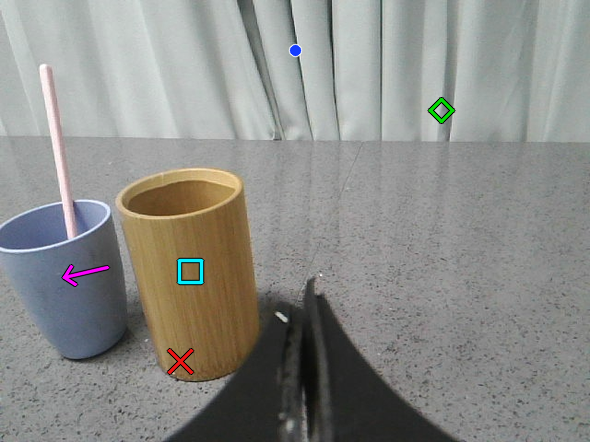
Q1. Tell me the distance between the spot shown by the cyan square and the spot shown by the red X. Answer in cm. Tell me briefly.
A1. Roughly 7.6 cm in a straight line.

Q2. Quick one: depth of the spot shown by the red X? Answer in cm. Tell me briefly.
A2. About 31.5 cm from the camera.

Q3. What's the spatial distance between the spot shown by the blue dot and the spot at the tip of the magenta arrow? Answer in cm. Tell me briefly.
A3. Best guess: 56.1 cm.

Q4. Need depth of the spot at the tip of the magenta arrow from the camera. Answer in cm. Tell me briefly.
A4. I'd estimate 30.6 cm.

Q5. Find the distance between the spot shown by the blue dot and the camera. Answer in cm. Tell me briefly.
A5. That's 74.7 cm.

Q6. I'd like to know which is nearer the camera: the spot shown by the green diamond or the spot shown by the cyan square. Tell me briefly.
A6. the spot shown by the cyan square

